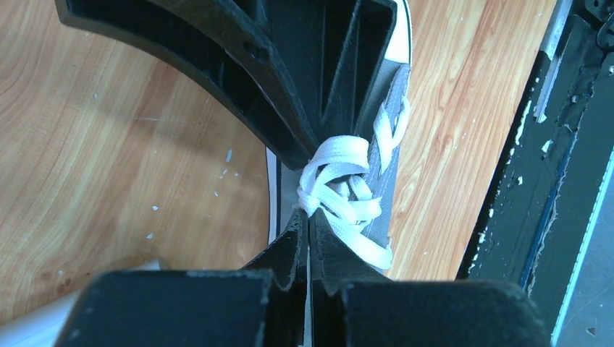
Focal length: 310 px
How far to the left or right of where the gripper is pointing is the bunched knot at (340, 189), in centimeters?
Close to 1.5 centimeters to the right.
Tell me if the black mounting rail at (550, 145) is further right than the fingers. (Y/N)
Y
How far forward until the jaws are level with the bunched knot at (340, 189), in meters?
About 0.012 meters, forward only.
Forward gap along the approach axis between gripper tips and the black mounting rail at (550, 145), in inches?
About 5.0 inches, forward only.
